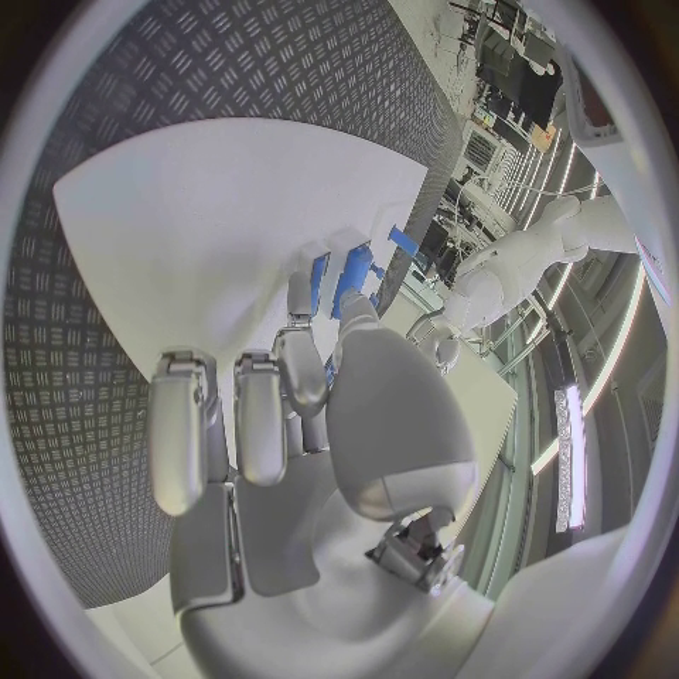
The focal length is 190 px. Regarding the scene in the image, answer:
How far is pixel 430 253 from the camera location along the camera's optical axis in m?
1.65

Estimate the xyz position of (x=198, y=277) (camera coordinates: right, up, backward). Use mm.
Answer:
(-64, 23, -75)

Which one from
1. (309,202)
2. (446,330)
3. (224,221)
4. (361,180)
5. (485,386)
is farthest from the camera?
(485,386)

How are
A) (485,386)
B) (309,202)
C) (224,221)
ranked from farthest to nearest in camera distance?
(485,386) > (309,202) > (224,221)

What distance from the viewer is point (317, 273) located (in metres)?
0.14

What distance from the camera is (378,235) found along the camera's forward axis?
0.22 metres

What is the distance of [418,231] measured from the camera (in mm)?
437

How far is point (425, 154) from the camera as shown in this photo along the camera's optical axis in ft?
0.71

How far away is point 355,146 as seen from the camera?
10.9 cm

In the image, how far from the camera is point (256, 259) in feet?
0.33

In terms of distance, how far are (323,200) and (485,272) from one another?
0.34 m

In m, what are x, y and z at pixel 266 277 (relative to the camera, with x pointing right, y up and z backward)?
(-0.042, 0.031, -0.115)

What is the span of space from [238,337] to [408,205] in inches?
11.25

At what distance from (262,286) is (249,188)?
0.05 m

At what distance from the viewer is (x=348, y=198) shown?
13.8cm

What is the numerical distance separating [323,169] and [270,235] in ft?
0.16

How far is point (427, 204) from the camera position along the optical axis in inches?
15.06

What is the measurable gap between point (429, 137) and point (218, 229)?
298mm

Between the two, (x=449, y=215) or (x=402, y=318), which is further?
(x=402, y=318)

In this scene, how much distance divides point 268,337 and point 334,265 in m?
0.07

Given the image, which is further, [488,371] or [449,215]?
[488,371]

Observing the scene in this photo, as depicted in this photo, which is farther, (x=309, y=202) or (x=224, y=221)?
(x=309, y=202)

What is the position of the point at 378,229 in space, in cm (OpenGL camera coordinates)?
(5.5, 10.6, -21.4)
